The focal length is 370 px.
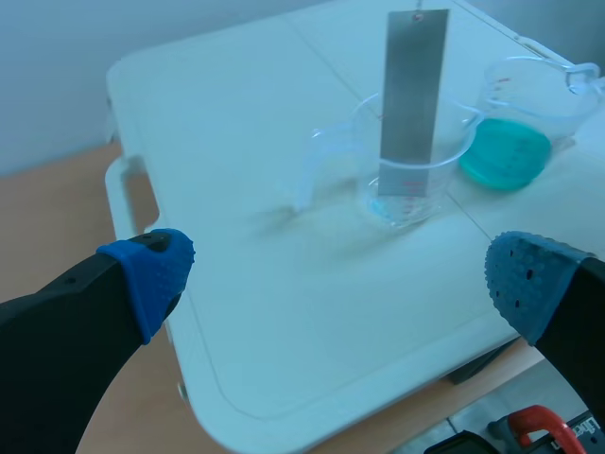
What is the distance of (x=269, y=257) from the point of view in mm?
314

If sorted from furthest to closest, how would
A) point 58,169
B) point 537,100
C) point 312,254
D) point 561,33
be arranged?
point 561,33
point 58,169
point 537,100
point 312,254

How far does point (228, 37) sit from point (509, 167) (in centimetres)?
41.6

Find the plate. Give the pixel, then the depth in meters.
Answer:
(413,90), 0.290 meters

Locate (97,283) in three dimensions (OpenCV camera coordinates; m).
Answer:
(-0.043, 0.010, 0.077)

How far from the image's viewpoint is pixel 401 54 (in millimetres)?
278

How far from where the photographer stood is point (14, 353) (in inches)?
2.37

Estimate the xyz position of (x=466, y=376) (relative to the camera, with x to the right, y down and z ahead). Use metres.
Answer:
(0.186, 0.165, 0.426)

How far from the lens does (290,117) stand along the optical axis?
0.423 m

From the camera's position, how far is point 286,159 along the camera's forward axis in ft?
1.259

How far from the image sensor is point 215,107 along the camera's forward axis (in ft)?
1.431

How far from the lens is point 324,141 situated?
34.3 centimetres

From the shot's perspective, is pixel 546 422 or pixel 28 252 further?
pixel 28 252

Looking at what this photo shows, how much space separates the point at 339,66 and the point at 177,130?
0.731 feet

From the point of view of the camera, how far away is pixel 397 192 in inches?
12.11

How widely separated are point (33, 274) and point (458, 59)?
0.679 metres

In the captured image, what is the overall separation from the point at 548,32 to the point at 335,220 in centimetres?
111.7

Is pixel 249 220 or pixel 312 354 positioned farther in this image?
pixel 249 220
